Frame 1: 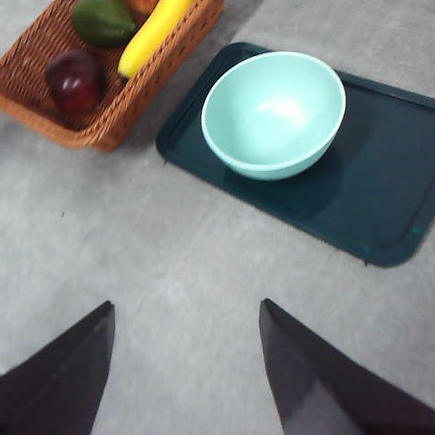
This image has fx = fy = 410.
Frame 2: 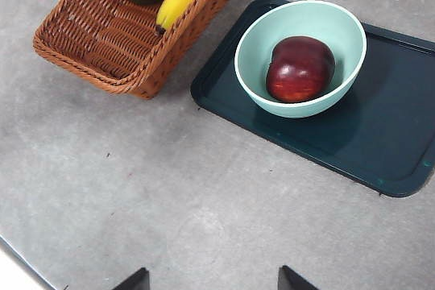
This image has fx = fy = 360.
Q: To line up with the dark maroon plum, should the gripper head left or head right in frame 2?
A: right
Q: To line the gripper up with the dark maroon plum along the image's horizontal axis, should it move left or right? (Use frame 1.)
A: left
